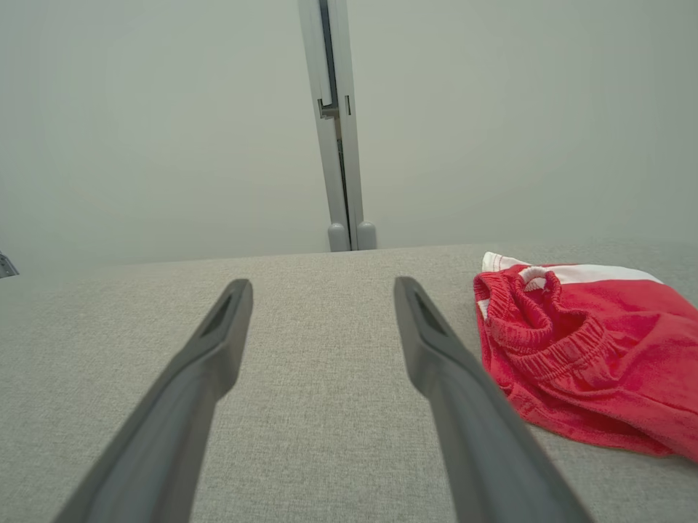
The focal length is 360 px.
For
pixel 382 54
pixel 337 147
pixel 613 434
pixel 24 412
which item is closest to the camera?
pixel 613 434

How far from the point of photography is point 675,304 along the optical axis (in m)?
0.284

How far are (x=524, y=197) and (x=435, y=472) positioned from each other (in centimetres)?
68.2

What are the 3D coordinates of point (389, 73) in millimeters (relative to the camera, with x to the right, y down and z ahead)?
(72, -342, 653)

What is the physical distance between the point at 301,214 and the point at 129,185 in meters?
0.414

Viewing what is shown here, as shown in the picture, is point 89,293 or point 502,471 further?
point 89,293

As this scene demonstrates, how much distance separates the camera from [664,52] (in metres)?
0.622

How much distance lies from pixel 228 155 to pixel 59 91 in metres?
0.380

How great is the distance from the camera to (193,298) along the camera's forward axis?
39.1 cm

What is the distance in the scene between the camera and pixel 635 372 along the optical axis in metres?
0.229

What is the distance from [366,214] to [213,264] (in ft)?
1.365

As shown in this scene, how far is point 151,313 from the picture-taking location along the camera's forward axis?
37.5cm

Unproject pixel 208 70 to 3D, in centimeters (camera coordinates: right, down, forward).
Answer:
(-27.0, -36.9, 65.7)

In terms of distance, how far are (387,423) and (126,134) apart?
79.9cm

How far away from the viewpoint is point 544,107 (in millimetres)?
677

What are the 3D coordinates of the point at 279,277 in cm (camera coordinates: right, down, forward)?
(-8.3, 1.9, 42.0)

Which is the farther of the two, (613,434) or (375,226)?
(375,226)

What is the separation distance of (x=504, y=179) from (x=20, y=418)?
81.8cm

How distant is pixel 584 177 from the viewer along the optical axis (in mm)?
745

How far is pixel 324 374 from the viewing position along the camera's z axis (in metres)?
0.285

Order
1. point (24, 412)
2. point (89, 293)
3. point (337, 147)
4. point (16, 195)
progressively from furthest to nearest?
point (16, 195), point (337, 147), point (89, 293), point (24, 412)

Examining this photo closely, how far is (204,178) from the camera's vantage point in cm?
77.5
